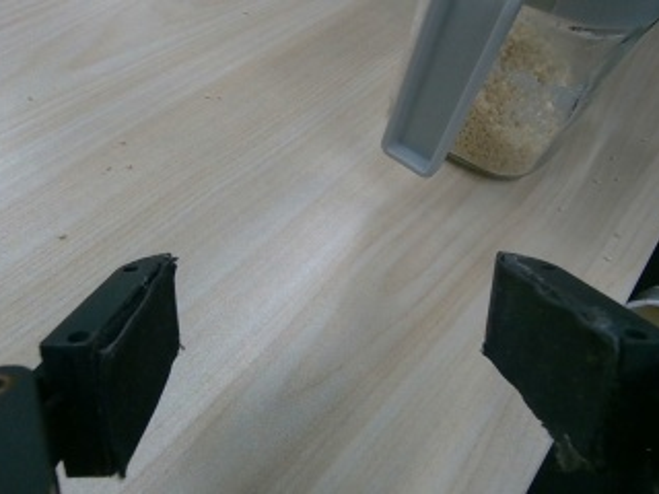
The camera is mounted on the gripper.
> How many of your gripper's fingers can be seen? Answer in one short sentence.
Two of my gripper's fingers can be seen.
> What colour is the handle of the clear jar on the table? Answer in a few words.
Bluish grey
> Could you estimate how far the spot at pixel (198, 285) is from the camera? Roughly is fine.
Estimated at 15 centimeters.
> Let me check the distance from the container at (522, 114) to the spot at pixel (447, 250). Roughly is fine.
That's roughly 5 centimeters.
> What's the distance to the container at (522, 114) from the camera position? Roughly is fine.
Approximately 16 centimeters.
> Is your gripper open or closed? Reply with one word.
Open
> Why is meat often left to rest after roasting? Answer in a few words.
To keep it juicy
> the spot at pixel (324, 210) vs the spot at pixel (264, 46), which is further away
The farther one is the spot at pixel (264, 46).
